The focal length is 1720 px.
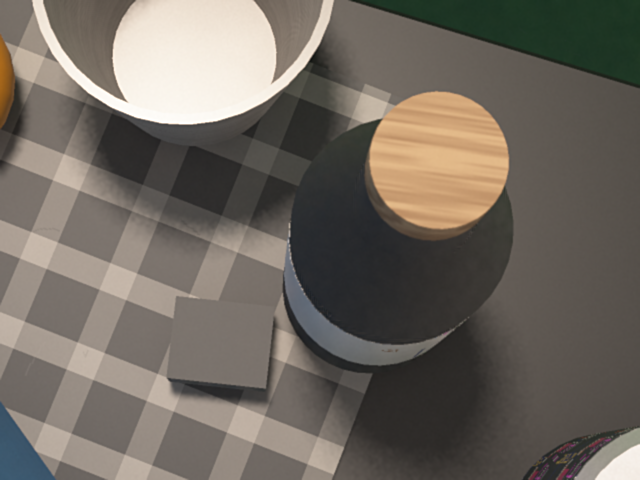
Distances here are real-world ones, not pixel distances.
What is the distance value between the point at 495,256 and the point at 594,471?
79 millimetres

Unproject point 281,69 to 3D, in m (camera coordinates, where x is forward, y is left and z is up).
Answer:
(0.580, 0.013, 0.057)

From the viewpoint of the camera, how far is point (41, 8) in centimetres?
50.7

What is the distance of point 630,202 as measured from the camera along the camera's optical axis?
609mm

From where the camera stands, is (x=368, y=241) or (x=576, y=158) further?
(x=576, y=158)

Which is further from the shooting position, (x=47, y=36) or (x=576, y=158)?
(x=576, y=158)

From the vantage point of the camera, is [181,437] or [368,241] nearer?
[368,241]

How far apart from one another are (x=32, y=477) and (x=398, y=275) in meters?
0.158

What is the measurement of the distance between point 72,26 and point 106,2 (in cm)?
4.2

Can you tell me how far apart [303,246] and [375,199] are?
0.257 feet

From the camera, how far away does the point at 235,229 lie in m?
0.599

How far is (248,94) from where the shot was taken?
1.976 ft

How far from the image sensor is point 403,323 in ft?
1.475

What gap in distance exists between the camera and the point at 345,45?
0.613 meters

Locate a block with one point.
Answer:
(220,344)

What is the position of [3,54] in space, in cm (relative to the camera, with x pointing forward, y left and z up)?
(56.8, 10.4, 6.1)

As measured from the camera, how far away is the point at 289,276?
1.680 ft

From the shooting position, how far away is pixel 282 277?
59.8 centimetres
